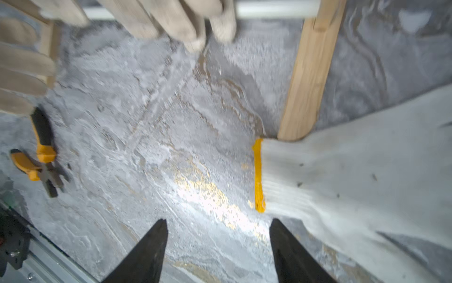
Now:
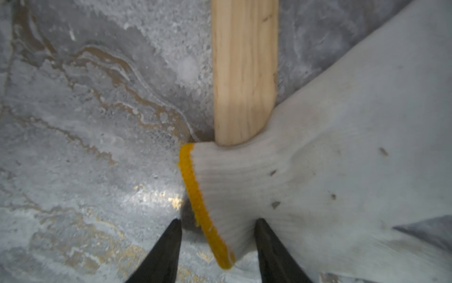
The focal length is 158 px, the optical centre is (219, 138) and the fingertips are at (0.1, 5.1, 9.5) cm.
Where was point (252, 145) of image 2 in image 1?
[296, 143]
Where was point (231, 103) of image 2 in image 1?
[290, 120]
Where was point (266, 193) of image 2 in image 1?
[295, 175]
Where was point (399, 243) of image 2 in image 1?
[380, 243]
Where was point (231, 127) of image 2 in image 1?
[287, 131]
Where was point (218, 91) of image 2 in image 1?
[285, 113]
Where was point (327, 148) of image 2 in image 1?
[337, 163]
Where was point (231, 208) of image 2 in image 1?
[274, 177]
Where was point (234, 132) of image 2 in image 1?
[288, 134]
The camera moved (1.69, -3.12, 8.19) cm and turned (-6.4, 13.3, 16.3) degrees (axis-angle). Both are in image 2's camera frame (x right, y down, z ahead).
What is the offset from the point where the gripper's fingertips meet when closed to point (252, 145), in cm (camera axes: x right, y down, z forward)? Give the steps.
Match in image 1: (296, 143)
Lens distortion: small
With the camera's turn undone = (296, 143) rotated by (6.4, -13.3, -16.3) degrees = (252, 110)
Parallax in y = 110 - 145 = -35 px
Pixels from centre = 110 - 138 = -28 px
Depth = (focal length * move down - pixels from centre * move ahead) / parallax = (158 * (-3.12) - (-28) * 8.19) / (-35) = (-492.96 - (-229.32)) / (-35) = -263.64 / (-35) = 7.5 cm
Right of the camera = (x - centre x) * depth / focal length = (252 - 219) * 7.5 / 158 = 1.6 cm
Down from the camera = (y - centre y) * depth / focal length = (145 - 138) * 7.5 / 158 = 0.3 cm
Offset = (right, down, depth) - fingertips = (1.6, 0.3, 7.5) - (0.1, 5.1, 9.5) = (1.5, -4.8, -2.0) cm
Between the fingers? no
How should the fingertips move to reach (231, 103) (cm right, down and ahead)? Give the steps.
Match in image 1: (290, 120)
Lens distortion: small
With the camera's turn undone = (290, 120) rotated by (6.4, -13.3, -16.3) degrees = (241, 90)
Parallax in y = 90 - 103 = -13 px
Pixels from centre = 90 - 138 = -48 px
Depth = (focal length * move down - pixels from centre * move ahead) / parallax = (158 * (-3.12) - (-48) * 8.19) / (-13) = (-492.96 - (-393.12)) / (-13) = -99.84 / (-13) = 7.7 cm
Right of the camera = (x - centre x) * depth / focal length = (231 - 219) * 7.7 / 158 = 0.6 cm
Down from the camera = (y - centre y) * depth / focal length = (103 - 138) * 7.7 / 158 = -1.7 cm
Offset = (right, down, depth) - fingertips = (0.6, -1.7, 7.7) - (0.1, 5.1, 9.5) = (0.5, -6.8, -1.8) cm
Between the fingers? no
